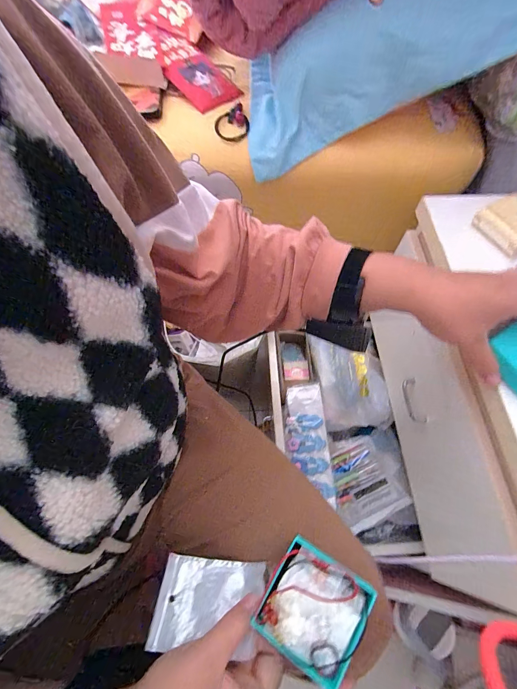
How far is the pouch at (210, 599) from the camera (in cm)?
26.6
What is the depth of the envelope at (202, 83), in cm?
49.8
